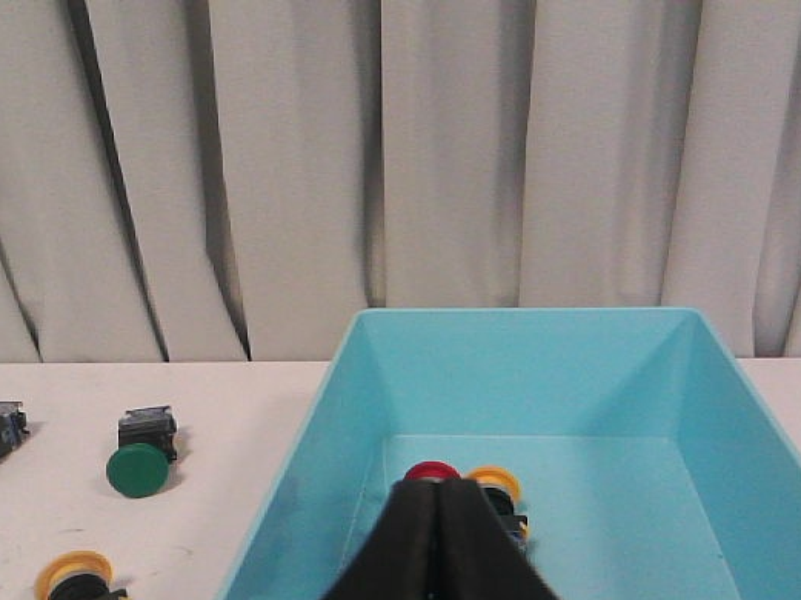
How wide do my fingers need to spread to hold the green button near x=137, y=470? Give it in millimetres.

38 millimetres.

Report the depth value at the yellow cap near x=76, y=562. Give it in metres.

0.414 metres.

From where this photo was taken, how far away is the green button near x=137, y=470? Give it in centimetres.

51.4 centimetres.

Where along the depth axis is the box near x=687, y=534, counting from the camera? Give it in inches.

18.4 inches.

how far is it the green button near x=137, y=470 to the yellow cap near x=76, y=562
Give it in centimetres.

10.6 centimetres.

